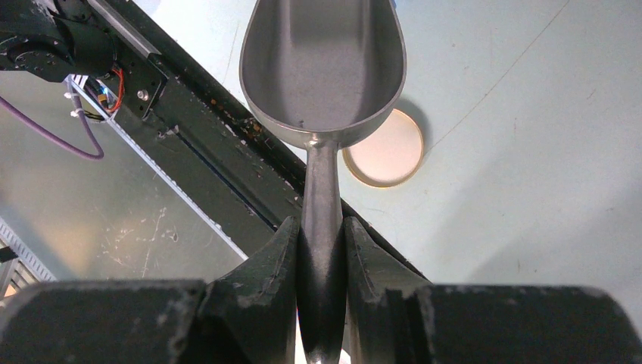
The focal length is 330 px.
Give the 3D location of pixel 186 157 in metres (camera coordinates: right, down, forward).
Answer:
(-0.183, -0.034, 0.434)

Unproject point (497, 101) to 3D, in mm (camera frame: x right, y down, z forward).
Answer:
(164, -77, 307)

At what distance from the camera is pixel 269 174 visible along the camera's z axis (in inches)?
15.83

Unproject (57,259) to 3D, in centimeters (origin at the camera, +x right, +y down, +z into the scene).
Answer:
(-47.7, 13.8, 57.8)

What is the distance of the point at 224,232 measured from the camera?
0.439 meters

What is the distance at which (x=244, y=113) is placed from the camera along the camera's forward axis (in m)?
0.415

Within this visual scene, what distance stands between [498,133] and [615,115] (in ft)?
0.299

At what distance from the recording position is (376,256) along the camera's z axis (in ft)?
0.313

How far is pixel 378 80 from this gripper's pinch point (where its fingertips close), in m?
0.074

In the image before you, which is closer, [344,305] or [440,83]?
[344,305]

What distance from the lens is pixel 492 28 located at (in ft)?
0.973

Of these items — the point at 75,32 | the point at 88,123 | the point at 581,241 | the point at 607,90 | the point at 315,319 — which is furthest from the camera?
the point at 88,123

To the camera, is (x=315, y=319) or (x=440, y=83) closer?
(x=315, y=319)

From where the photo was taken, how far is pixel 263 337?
0.206ft

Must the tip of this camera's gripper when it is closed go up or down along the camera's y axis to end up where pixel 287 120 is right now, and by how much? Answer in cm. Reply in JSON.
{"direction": "up", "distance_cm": 4.7}

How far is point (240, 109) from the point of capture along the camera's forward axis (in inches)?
16.39

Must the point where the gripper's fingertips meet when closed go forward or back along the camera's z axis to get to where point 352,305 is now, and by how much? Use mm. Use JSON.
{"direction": "back", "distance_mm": 45}

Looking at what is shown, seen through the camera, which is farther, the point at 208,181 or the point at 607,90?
the point at 208,181

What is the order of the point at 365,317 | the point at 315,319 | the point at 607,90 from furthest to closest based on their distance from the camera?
the point at 607,90
the point at 315,319
the point at 365,317

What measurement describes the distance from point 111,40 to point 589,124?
546mm

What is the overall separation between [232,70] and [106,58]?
172 millimetres

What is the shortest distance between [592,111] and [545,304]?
33.9cm

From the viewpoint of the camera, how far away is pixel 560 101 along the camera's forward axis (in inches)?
11.43

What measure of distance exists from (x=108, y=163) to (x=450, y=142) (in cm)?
48.0

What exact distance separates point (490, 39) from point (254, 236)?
341 mm

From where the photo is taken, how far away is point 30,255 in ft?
1.976

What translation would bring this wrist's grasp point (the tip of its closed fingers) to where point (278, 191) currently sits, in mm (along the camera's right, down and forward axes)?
(-54, -7, 253)
